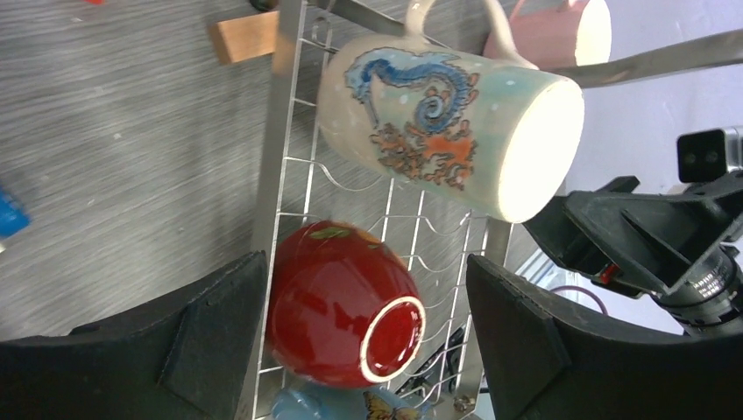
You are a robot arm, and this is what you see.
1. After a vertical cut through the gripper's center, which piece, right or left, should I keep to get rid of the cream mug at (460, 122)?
Left.
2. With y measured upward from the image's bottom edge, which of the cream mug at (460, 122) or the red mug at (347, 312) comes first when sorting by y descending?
The cream mug.
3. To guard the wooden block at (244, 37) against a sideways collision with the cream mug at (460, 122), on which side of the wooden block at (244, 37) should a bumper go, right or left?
Right.
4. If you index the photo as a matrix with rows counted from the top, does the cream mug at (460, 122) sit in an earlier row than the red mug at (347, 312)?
Yes.
